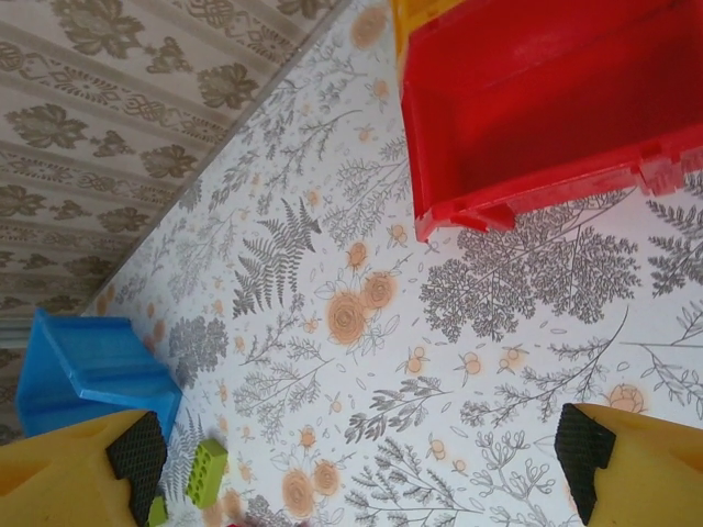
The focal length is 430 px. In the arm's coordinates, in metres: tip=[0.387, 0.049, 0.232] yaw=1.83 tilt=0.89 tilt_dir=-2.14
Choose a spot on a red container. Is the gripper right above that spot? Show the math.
Red container: at (549, 99)
Spot straight below the gripper: (589, 365)
Error right in the image: about -0.005 m
Error up in the image: about 0.173 m
Image right, in the arm's axes = (cos(yaw), sin(yaw)) = (cos(1.83), sin(1.83)) = (-0.256, 0.967)
Image up, in the arm's axes = (-sin(yaw), cos(yaw)) = (-0.967, -0.256)
Move = error right * image right + error up * image up = -0.005 * (-0.256, 0.967) + 0.173 * (-0.967, -0.256) = (-0.166, -0.049) m
New position = tip + move = (0.387, 0.049) + (-0.166, -0.049) = (0.221, 0.000) m
Length of the move = sqrt((-0.166)^2 + (-0.049)^2) = 0.173 m
Lined up (within 0.02 m)? 0.173 >= 0.02, so no
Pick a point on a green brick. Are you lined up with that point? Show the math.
Green brick: at (205, 470)
Spot straight below the gripper: (589, 365)
Error right in the image: about -0.377 m
Error up in the image: about -0.118 m
Image right, in the arm's axes = (cos(yaw), sin(yaw)) = (cos(1.83), sin(1.83)) = (-0.256, 0.967)
Image up, in the arm's axes = (-sin(yaw), cos(yaw)) = (-0.967, -0.256)
Move = error right * image right + error up * image up = -0.377 * (-0.256, 0.967) + (-0.118) * (-0.967, -0.256) = (0.211, -0.334) m
New position = tip + move = (0.387, 0.049) + (0.211, -0.334) = (0.598, -0.285) m
Length of the move = sqrt(0.211^2 + (-0.334)^2) = 0.395 m
Lined up (within 0.02 m)? 0.395 >= 0.02, so no
